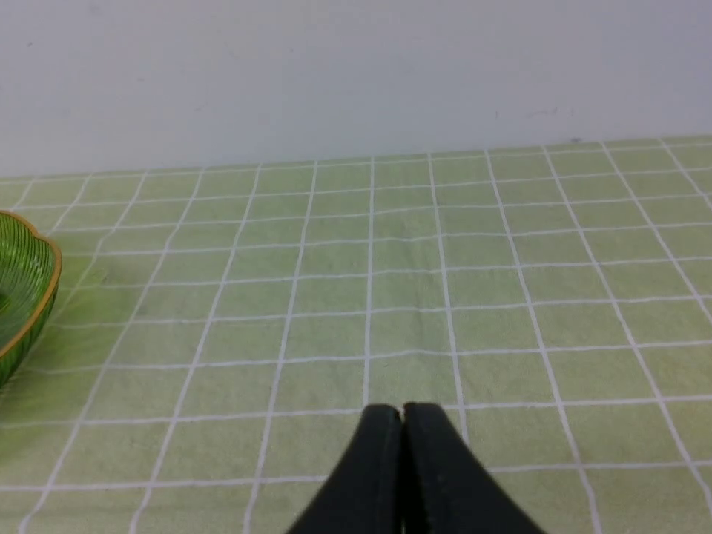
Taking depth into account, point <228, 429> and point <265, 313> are 91 mm apart.
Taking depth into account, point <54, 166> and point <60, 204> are 63 mm apart.
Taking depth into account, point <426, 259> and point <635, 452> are 182 mm apart.
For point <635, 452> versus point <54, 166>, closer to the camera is point <635, 452>.
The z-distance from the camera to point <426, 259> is 434 mm.
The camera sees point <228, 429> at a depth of 327 mm.
